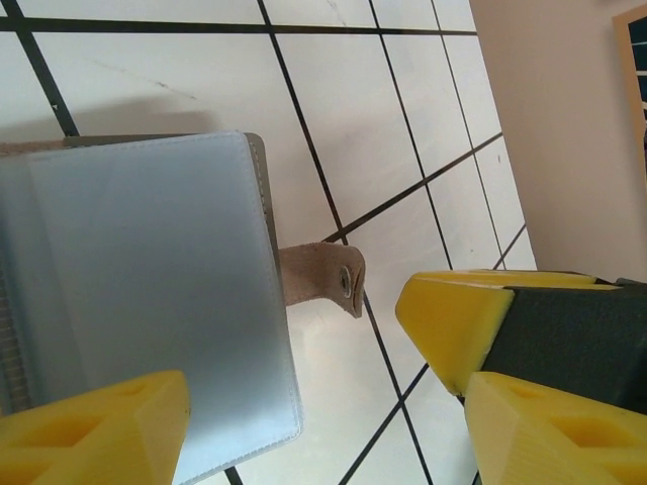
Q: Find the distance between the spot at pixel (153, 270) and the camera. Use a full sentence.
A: From the lens, the spot at pixel (153, 270) is about 4.0 in away.
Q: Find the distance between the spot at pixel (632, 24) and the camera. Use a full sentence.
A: From the lens, the spot at pixel (632, 24) is about 14.7 in away.
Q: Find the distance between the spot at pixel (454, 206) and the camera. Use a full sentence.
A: From the lens, the spot at pixel (454, 206) is about 11.8 in away.
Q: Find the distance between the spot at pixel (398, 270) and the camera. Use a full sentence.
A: From the lens, the spot at pixel (398, 270) is about 9.2 in away.
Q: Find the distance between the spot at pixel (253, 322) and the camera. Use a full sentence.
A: From the lens, the spot at pixel (253, 322) is about 4.4 in away.
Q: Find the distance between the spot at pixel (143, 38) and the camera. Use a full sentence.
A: From the lens, the spot at pixel (143, 38) is about 5.3 in away.
